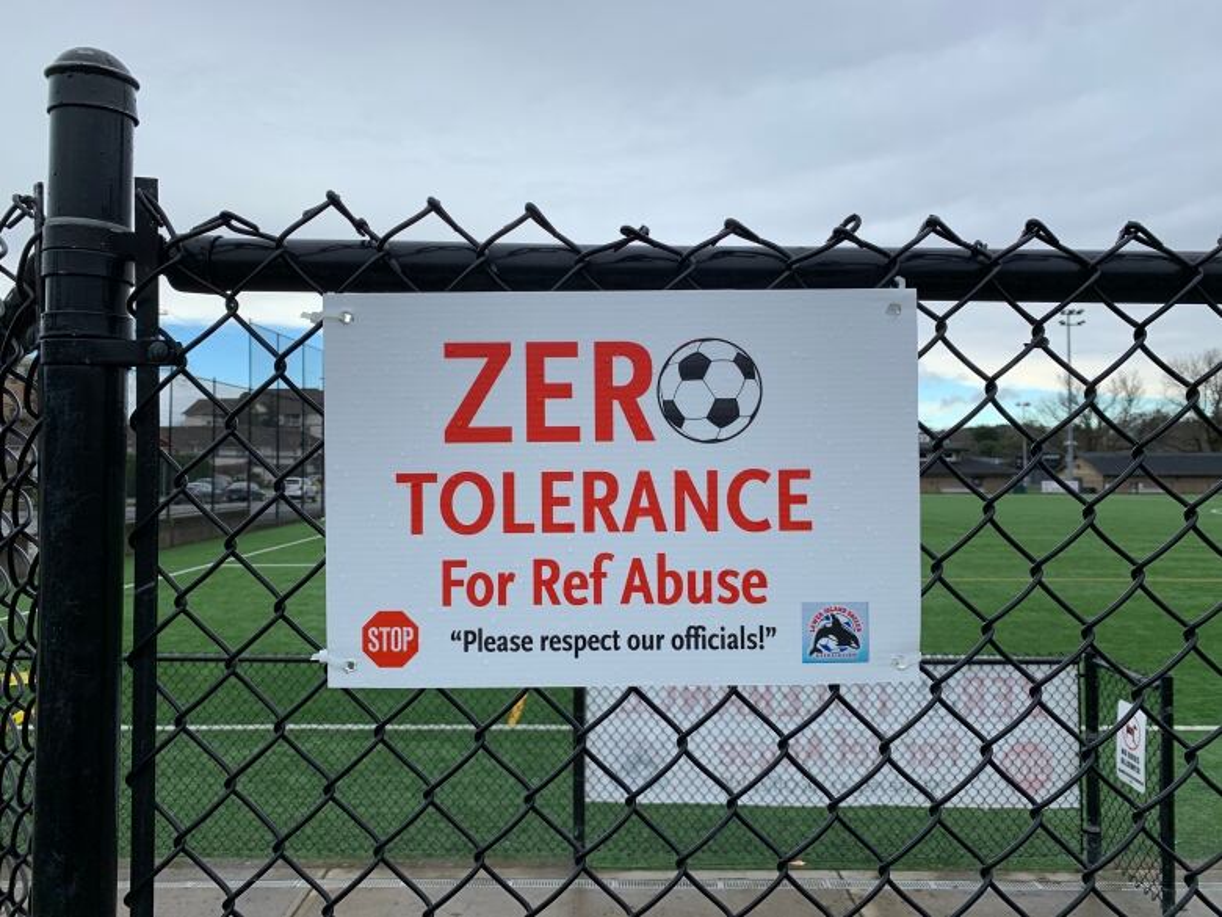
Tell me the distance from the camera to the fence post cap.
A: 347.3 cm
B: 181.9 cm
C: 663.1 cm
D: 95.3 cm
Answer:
D
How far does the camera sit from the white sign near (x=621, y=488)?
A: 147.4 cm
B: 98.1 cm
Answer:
B
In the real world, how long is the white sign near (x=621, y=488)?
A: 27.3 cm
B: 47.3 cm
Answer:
B
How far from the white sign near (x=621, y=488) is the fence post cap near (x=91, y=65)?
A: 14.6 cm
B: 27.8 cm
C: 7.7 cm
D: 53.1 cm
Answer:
D
